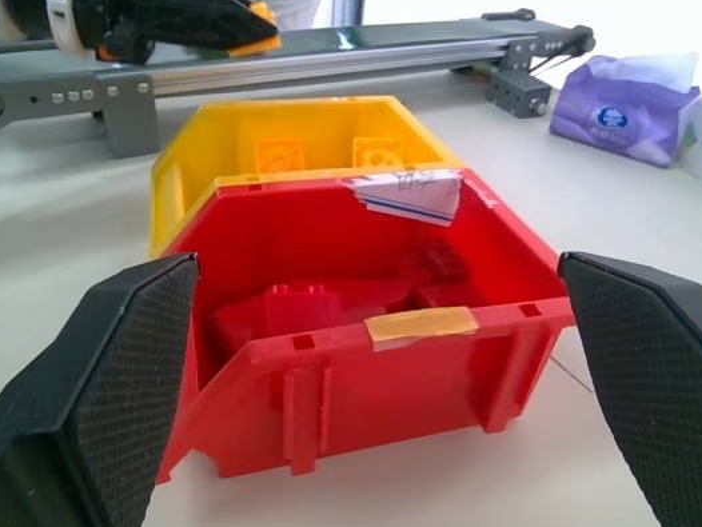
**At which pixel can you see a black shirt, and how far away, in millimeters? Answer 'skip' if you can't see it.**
skip

